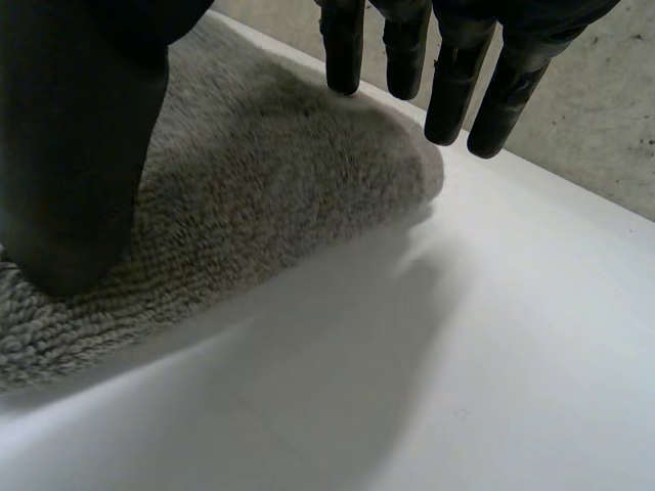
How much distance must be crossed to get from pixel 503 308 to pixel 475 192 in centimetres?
16.3

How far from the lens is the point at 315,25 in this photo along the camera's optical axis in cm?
67.1

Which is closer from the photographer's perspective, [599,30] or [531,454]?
[531,454]

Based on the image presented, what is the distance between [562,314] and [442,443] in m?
0.17

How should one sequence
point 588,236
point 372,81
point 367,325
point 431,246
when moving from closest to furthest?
point 367,325
point 431,246
point 588,236
point 372,81

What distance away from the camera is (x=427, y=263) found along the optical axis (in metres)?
0.29

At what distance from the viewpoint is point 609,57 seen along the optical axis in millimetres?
464

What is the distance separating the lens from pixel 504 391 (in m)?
0.22

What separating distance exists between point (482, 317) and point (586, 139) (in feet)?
1.21

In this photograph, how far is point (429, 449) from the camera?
0.606 ft

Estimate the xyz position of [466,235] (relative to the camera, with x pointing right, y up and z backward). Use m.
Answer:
(0.120, 0.005, -0.339)

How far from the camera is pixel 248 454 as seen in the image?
6.49 inches

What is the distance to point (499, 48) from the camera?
527mm

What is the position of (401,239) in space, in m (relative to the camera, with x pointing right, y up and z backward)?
(0.059, 0.002, -0.305)

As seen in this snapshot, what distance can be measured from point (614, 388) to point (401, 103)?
459 mm

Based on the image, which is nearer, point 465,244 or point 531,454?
point 531,454

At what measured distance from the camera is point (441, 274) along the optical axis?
0.29 m

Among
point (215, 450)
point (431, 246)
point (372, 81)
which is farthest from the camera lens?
point (372, 81)

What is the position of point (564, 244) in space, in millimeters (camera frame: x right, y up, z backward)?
(227, -3, -378)

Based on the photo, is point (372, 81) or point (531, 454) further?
point (372, 81)

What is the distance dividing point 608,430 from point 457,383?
9.0 centimetres

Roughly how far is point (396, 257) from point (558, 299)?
136 mm

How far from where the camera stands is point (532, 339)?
26.7 cm
